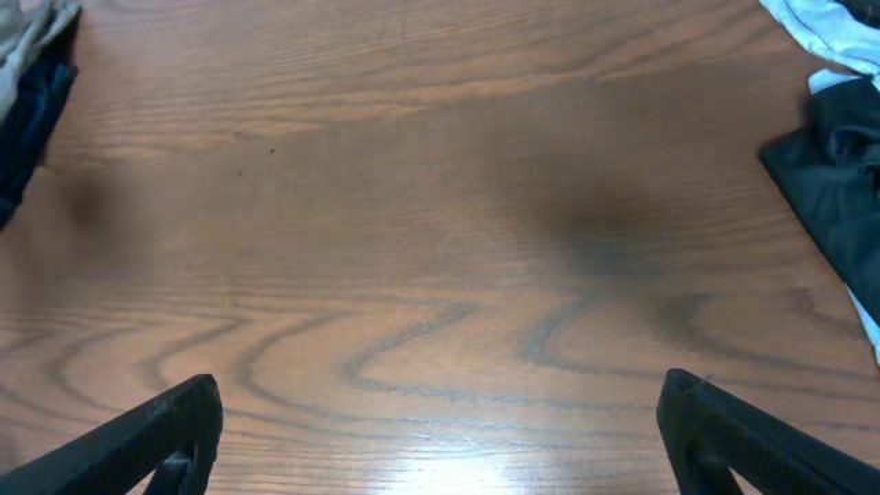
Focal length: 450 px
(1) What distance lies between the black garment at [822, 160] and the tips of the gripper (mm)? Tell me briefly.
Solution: 328 millimetres from the fingertips.
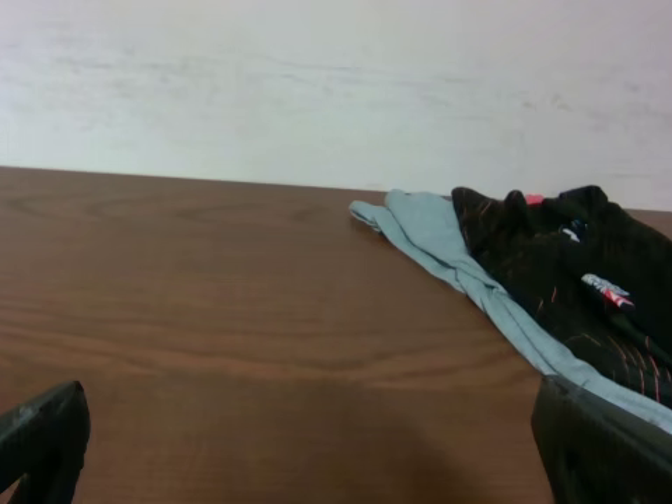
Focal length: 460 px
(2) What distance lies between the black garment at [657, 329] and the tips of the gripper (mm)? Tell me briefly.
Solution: 373 millimetres from the fingertips.
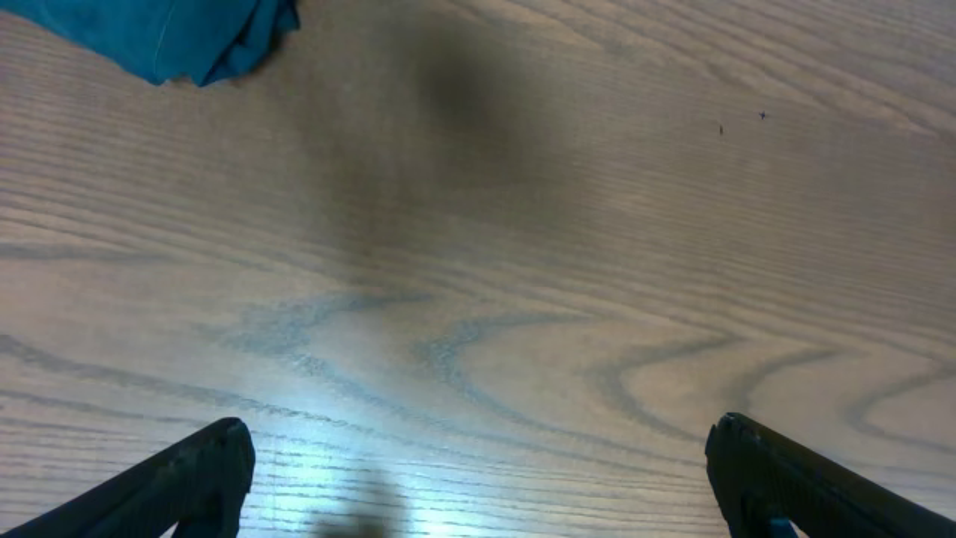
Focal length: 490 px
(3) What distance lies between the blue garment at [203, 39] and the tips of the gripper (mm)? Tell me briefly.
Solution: 258 millimetres from the fingertips.
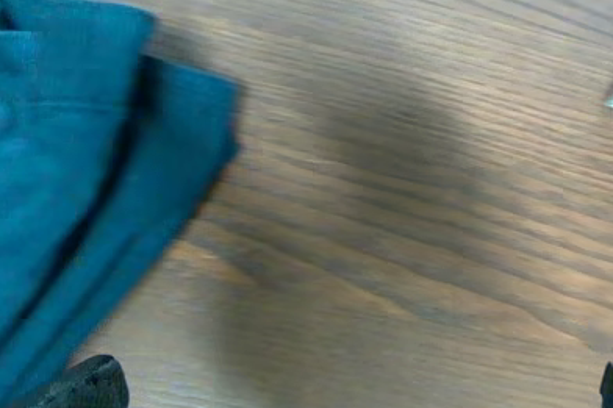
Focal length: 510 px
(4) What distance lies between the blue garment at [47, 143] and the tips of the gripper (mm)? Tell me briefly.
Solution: 147 millimetres from the fingertips.
